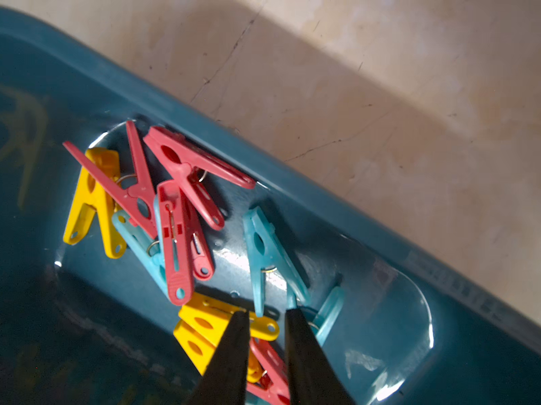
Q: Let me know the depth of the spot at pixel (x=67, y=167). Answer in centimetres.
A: 11.9 centimeters
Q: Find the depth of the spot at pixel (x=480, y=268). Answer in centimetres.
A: 12.5 centimeters
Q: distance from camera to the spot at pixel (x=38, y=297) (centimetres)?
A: 13.2 centimeters
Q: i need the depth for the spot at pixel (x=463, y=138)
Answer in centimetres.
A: 11.3 centimeters
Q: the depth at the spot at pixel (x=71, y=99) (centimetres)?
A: 9.6 centimeters
